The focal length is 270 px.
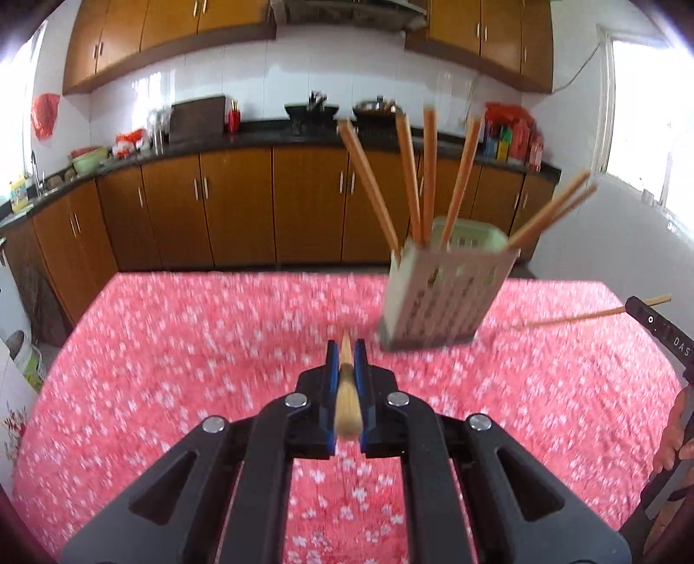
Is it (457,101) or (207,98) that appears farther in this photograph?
(457,101)

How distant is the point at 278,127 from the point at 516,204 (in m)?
1.596

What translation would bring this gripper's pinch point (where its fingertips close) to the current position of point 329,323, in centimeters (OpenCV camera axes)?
(-2.0, 1.5, 19.0)

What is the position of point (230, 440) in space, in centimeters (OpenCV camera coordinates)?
(-3.3, 4.5, 6.1)

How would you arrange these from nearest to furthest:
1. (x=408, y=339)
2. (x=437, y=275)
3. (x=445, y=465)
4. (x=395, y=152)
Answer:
1. (x=445, y=465)
2. (x=437, y=275)
3. (x=408, y=339)
4. (x=395, y=152)

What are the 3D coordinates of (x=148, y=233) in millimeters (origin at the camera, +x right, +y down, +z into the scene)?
(-1114, -278, 1178)

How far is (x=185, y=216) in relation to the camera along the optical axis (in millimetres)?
1176

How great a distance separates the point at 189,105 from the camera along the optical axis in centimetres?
119.8

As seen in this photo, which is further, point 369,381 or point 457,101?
point 457,101

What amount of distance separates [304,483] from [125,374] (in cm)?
22.9

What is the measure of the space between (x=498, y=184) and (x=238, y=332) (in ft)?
5.210

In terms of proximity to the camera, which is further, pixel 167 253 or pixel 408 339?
pixel 167 253

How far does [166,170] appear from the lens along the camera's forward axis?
101.2 cm

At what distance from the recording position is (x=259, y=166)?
3.648 ft

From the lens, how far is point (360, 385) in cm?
8.8

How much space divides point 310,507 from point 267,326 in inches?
8.32

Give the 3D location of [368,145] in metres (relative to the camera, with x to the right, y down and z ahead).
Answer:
(0.103, -0.647, 1.130)

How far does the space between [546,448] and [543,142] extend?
2122 millimetres

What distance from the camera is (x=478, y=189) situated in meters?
1.327

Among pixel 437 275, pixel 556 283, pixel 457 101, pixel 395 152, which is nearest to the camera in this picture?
pixel 437 275

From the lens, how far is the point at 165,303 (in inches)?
12.42

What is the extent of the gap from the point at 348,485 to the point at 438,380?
0.482 ft

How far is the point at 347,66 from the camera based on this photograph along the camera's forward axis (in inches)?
50.44

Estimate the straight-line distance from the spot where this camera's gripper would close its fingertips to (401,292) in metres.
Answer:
0.130

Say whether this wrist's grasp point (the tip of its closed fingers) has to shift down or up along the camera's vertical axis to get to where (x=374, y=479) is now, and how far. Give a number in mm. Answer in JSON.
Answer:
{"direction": "down", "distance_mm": 124}

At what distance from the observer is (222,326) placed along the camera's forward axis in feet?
0.977

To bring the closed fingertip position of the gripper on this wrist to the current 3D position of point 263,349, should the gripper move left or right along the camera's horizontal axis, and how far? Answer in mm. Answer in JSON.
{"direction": "left", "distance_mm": 91}
